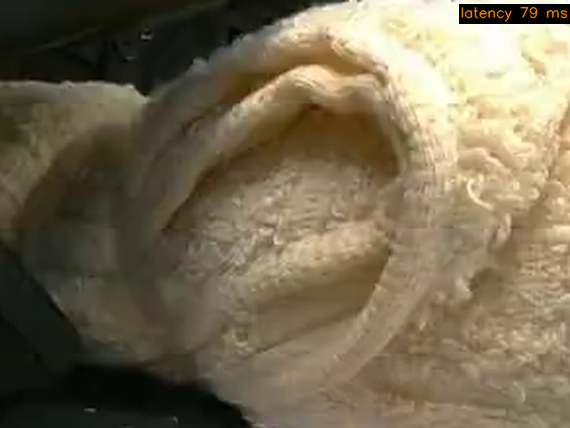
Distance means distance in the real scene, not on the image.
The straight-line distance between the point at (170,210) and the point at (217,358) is 1.9 centimetres.
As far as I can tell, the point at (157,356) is 9.8 centimetres from the camera.
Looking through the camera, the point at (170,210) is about 9.3 centimetres away.
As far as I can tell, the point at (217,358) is 9.5 centimetres from the camera.
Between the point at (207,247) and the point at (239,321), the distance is 1.0 centimetres.
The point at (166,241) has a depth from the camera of 9.5 centimetres.
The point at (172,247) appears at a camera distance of 9.4 centimetres.
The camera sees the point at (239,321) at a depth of 9.3 centimetres.
